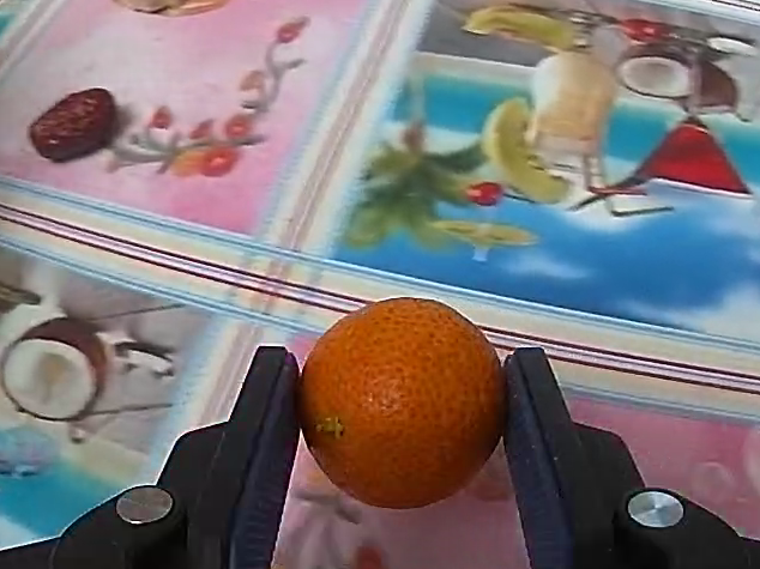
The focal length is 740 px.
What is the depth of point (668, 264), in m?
0.180
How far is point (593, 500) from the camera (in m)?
0.075
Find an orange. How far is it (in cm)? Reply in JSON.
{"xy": [403, 391], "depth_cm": 10.2}
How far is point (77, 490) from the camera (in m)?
0.150
